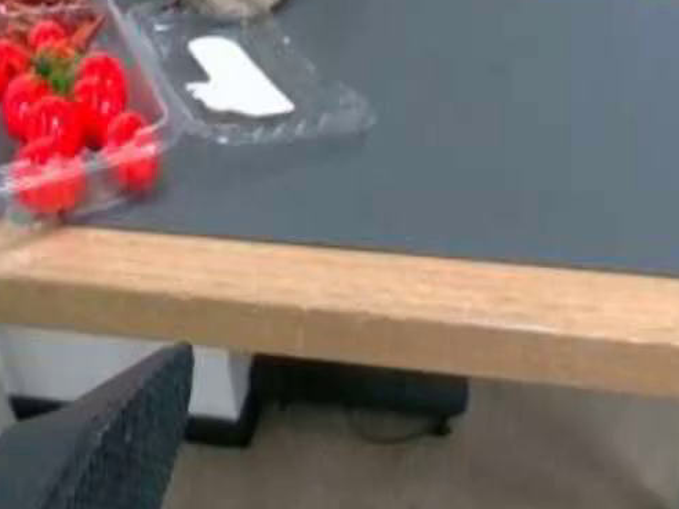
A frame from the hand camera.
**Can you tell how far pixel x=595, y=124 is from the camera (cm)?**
Pixel x=595, y=124 sits about 36.5 centimetres away.

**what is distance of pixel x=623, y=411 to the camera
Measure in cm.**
It's about 126.0 centimetres away.

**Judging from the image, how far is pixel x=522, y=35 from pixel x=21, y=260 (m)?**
Estimated: 0.343 metres.

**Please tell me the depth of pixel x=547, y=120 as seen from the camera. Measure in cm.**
I'd say 37.6 centimetres.

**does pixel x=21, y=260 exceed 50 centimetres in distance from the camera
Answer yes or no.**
no

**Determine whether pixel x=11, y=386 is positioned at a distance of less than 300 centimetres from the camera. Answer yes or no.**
yes

